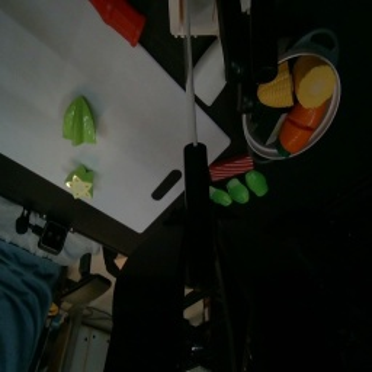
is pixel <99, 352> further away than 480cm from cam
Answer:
no
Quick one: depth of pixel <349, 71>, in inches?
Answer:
12in
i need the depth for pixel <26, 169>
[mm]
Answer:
405mm
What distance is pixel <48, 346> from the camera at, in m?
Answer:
2.47m
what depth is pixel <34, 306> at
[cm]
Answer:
76cm
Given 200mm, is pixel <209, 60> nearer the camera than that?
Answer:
no
